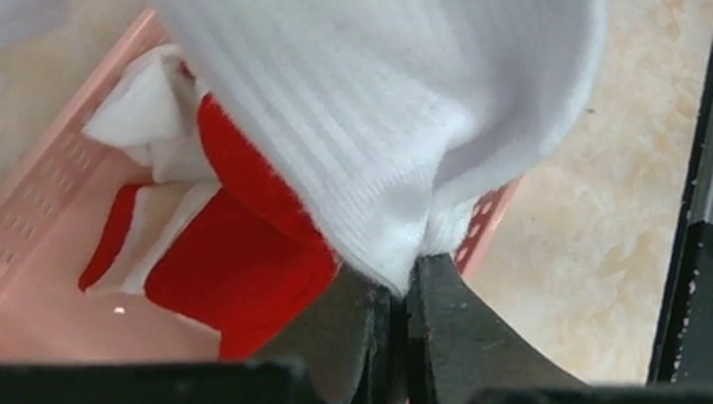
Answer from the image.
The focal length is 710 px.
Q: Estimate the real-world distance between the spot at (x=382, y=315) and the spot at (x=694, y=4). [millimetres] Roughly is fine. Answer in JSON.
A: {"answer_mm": 531}
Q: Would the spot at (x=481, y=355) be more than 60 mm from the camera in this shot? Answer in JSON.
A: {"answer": true}
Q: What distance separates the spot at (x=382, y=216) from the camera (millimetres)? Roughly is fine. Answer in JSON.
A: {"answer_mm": 100}
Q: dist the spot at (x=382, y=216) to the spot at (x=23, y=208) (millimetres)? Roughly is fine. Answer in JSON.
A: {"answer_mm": 301}
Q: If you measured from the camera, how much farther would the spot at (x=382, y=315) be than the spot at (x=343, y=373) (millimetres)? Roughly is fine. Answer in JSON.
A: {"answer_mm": 21}
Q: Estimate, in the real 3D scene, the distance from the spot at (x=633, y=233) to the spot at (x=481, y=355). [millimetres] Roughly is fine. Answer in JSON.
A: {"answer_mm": 438}
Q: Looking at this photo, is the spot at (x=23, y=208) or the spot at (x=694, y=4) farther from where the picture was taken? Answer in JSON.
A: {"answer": "spot at (x=694, y=4)"}
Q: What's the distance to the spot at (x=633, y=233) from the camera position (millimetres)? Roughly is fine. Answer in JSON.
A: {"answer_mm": 483}
